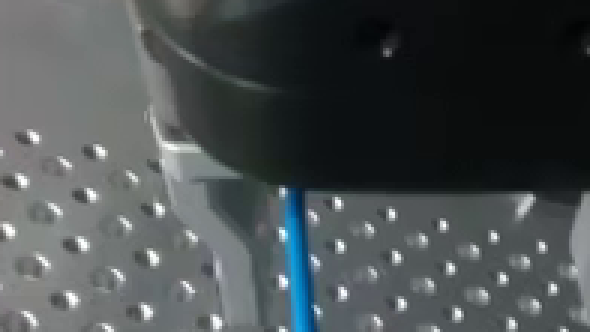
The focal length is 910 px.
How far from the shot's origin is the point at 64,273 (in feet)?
0.847

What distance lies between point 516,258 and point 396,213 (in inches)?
1.84

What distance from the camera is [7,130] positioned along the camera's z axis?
0.955ft

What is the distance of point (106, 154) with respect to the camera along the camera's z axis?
0.972 ft

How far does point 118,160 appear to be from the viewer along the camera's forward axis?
0.972ft

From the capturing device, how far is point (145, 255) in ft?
0.896

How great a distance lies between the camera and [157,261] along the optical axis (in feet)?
0.889

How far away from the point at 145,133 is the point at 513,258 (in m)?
0.135

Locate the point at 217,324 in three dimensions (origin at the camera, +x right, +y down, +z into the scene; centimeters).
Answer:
(-2.3, 4.6, 26.2)

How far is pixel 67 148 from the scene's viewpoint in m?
0.293

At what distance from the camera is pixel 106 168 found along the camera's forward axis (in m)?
0.292

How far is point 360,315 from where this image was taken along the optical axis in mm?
279

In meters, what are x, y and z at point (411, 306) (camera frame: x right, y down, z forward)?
(0.037, 0.045, 0.287)

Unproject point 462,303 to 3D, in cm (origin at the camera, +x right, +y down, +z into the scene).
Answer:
(5.5, 4.5, 29.5)
